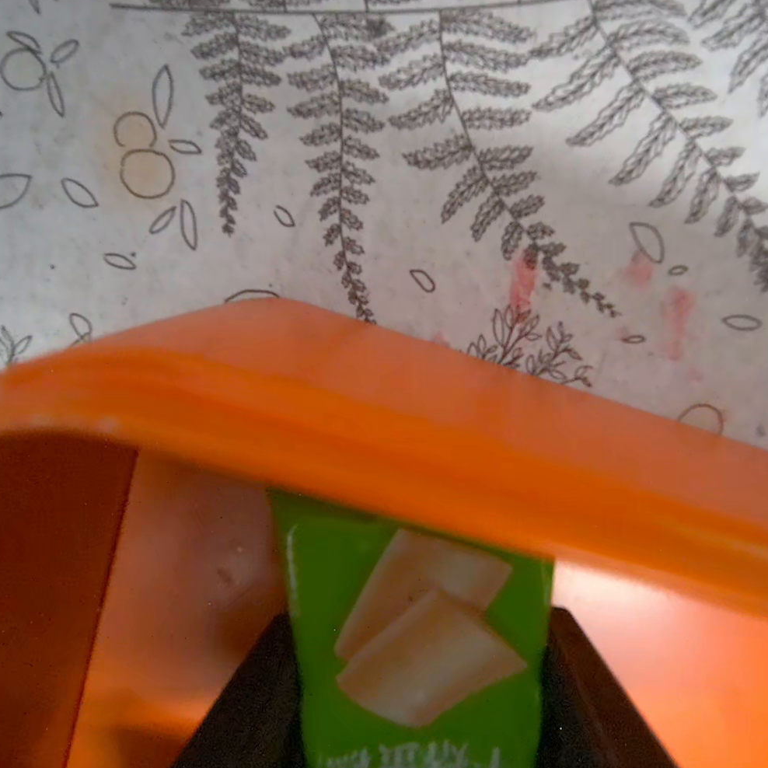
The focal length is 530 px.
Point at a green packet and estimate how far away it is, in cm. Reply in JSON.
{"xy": [415, 609], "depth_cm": 7.8}
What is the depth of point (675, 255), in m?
0.09
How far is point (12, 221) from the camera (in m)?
0.09
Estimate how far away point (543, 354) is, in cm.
9.4
